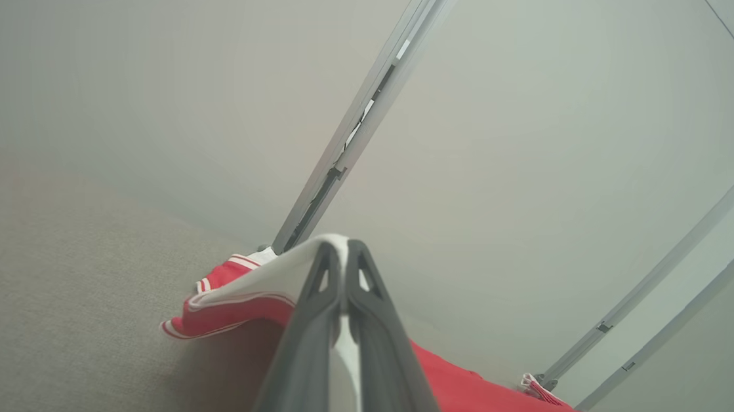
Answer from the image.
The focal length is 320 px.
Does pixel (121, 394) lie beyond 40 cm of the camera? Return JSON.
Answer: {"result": false}
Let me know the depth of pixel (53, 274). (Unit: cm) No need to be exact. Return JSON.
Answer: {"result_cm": 26}
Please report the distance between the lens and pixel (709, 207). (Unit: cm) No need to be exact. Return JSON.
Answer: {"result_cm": 90}
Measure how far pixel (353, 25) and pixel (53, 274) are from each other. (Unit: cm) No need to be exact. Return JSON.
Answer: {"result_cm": 62}
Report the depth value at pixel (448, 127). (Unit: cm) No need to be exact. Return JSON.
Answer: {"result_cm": 76}
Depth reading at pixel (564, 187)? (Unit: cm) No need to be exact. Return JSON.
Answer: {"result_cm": 85}
